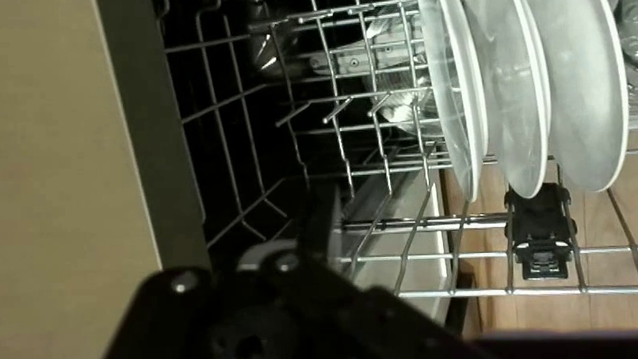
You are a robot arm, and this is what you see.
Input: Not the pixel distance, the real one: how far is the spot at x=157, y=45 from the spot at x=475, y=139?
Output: Roughly 20 centimetres.
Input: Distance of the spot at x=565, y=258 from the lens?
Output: Roughly 42 centimetres.
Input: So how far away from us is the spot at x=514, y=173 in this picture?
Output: Roughly 41 centimetres.
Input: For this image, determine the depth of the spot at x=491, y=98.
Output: Roughly 41 centimetres.
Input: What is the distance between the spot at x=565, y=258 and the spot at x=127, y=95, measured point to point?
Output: Roughly 32 centimetres.
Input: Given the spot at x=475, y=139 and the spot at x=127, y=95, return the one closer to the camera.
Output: The spot at x=127, y=95.
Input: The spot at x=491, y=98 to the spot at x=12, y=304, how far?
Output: Roughly 33 centimetres.
